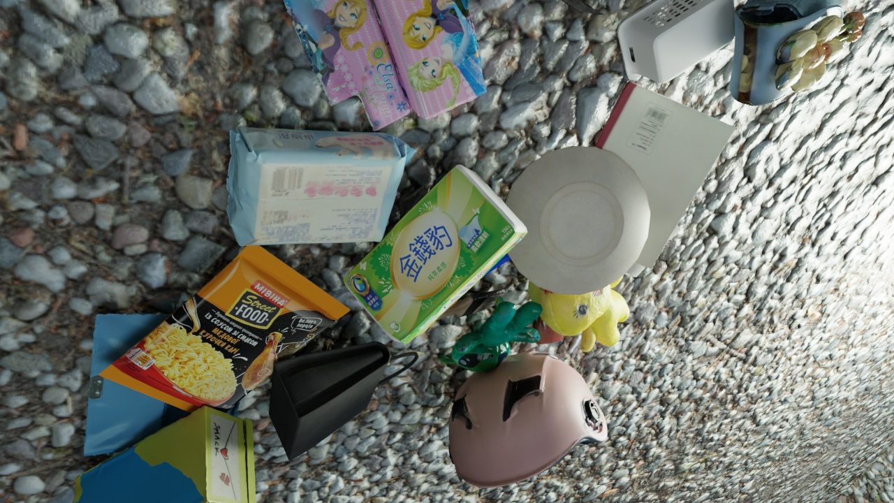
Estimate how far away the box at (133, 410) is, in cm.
75.6
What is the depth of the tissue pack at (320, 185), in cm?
65.2
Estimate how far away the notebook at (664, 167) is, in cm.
81.5
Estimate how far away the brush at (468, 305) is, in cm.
85.6
